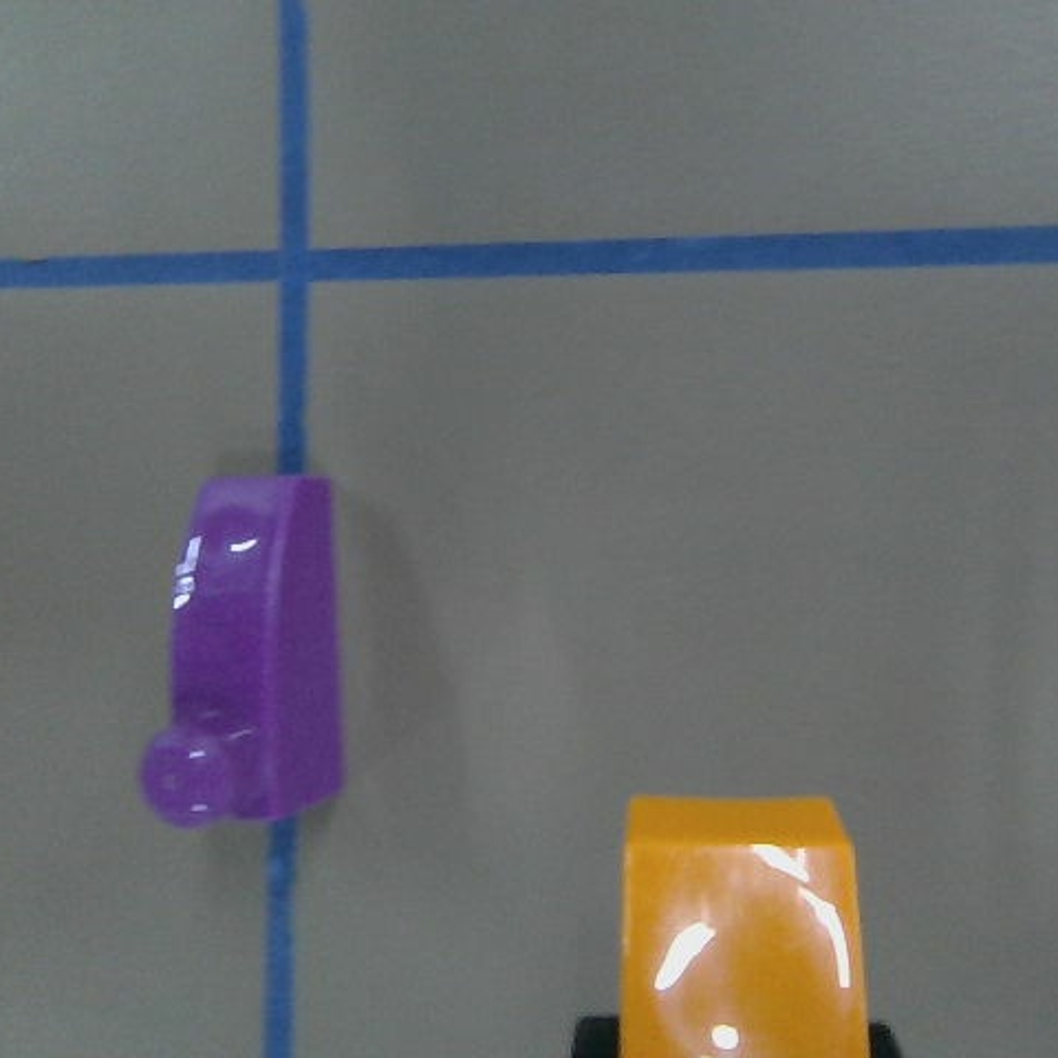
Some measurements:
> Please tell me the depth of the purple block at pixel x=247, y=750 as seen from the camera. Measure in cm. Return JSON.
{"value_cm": 27.4}
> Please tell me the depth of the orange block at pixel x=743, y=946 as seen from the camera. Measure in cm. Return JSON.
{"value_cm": 13.4}
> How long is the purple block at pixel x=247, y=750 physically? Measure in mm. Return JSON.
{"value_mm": 95}
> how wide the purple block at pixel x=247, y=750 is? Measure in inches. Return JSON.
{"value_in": 1.8}
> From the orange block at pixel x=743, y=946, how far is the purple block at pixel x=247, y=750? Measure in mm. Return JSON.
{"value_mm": 185}
